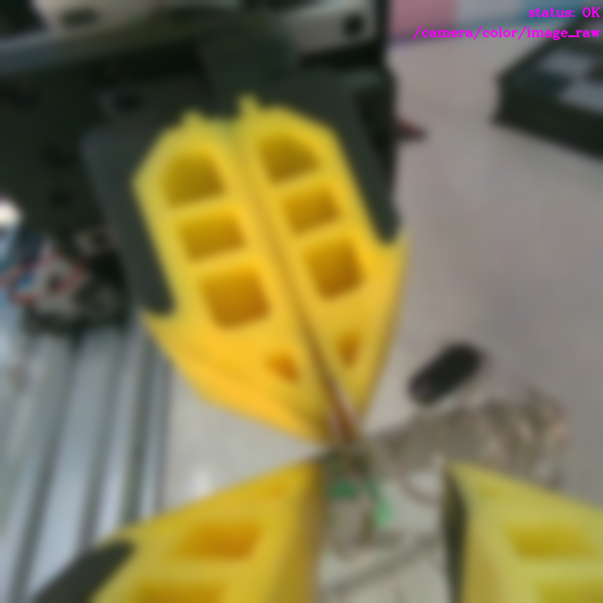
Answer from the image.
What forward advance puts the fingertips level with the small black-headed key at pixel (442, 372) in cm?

Still 17.4 centimeters.

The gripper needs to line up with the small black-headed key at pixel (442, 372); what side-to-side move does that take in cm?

For the small black-headed key at pixel (442, 372): 3.7 centimeters to the right.

